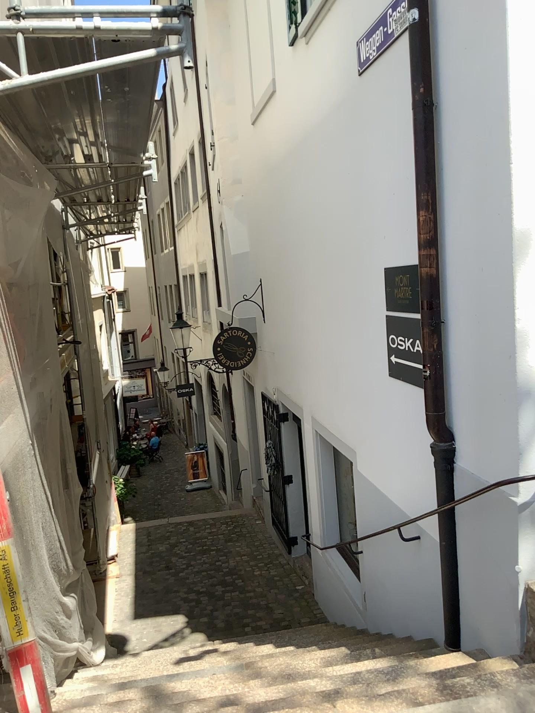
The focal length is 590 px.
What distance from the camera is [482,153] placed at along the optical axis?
2549mm

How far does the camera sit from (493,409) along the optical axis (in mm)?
2674

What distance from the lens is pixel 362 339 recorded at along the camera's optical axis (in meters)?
4.24

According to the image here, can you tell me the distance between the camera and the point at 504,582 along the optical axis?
266cm

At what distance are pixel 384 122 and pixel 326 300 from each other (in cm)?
168

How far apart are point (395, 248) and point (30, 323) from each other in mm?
2383

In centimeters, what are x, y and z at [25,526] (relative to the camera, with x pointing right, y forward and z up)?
(-114, 277, -80)

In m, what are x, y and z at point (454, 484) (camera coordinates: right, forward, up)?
(0.97, 3.09, -0.68)

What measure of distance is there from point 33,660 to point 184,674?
112 cm

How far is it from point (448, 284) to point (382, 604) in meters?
2.68

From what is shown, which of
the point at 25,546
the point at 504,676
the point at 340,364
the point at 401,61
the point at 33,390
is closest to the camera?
the point at 504,676

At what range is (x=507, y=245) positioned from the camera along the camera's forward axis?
2.40 metres

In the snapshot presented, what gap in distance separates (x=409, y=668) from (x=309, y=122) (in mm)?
3972

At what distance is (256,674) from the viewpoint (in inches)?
129

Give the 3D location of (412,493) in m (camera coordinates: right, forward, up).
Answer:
(0.90, 3.72, -0.87)

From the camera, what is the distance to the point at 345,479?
16.2 ft

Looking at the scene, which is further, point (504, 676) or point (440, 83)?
point (440, 83)

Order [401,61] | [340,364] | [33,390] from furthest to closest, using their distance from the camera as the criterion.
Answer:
[340,364] > [33,390] > [401,61]

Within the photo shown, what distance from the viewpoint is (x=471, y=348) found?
281cm

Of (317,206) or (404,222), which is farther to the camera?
(317,206)

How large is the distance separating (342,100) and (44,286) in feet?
8.29

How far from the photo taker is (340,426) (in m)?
4.90

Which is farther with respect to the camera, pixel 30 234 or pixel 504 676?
pixel 30 234
